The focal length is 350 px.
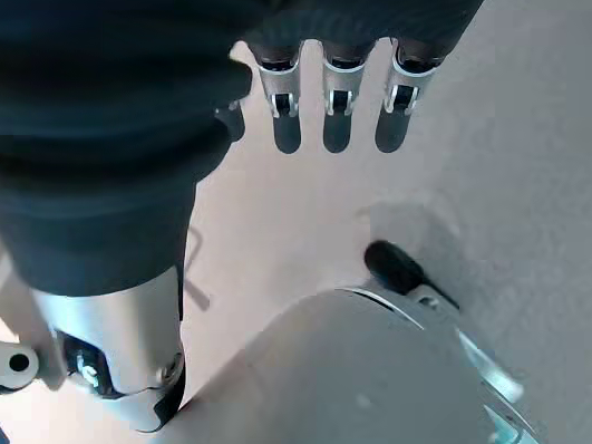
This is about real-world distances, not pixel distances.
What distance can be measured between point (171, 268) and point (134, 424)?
0.053m

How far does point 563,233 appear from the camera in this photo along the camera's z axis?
1.840ft

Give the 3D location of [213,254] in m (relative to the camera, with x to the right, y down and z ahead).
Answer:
(-0.169, 0.068, 0.728)

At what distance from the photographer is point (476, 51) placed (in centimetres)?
62.0

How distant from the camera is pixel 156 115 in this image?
0.061 meters

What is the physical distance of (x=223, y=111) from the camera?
149mm

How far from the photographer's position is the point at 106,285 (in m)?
0.079

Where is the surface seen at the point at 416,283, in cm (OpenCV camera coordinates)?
(20.1, 10.3, 58.5)

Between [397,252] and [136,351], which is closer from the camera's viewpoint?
[136,351]

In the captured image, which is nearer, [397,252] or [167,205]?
[167,205]

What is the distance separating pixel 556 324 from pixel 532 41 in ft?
1.540

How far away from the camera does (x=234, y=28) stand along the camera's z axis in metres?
0.065

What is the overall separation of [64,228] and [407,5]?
3.34 inches

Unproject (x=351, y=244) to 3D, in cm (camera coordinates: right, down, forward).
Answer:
(10.4, 4.3, 65.0)

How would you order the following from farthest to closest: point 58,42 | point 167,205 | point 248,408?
point 248,408, point 167,205, point 58,42

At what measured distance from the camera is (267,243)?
697 mm

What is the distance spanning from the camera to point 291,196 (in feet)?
2.263

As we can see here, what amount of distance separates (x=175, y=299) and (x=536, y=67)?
721 mm

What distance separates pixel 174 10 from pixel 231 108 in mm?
107

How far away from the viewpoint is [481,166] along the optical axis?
60.2 cm

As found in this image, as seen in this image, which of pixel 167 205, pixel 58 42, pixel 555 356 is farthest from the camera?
pixel 555 356

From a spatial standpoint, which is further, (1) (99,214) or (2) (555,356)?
(2) (555,356)
